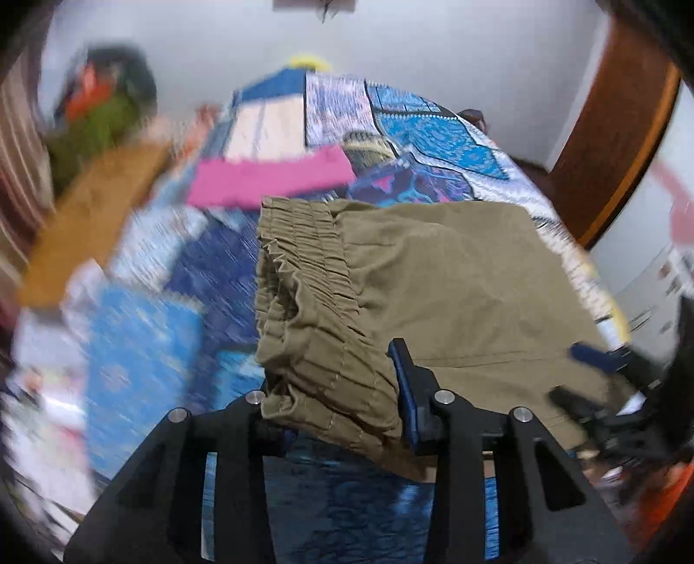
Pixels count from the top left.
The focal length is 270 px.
1. how far away is the pink cloth located at x=269, y=182 from the camera in this shot
Tell me briefly.
Somewhere near 387 millimeters.
2. So how far away from us is pixel x=479, y=73 in this picture? Answer in a sentence.
It's 1162 millimeters away.
3. please estimate depth for pixel x=374, y=59
Tell me briefly.
Depth: 1102 millimeters.
4. whether pixel x=387, y=334 is farther from the viewer than pixel x=316, y=350
Reply YES or NO.
YES
5. depth check: pixel x=128, y=329 beyond pixel x=171, y=430? Reply YES or NO.
YES
